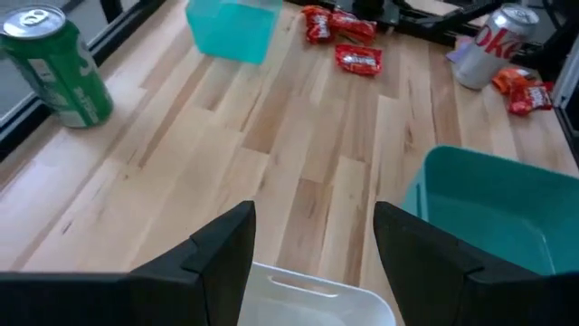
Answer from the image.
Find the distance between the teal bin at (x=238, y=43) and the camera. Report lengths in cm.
44.4 centimetres
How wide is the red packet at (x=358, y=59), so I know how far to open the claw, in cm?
7.6 centimetres
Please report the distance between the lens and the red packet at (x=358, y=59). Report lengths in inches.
19.6 inches
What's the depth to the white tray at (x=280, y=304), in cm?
27.9 centimetres
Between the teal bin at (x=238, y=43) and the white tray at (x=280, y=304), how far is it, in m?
0.365 metres
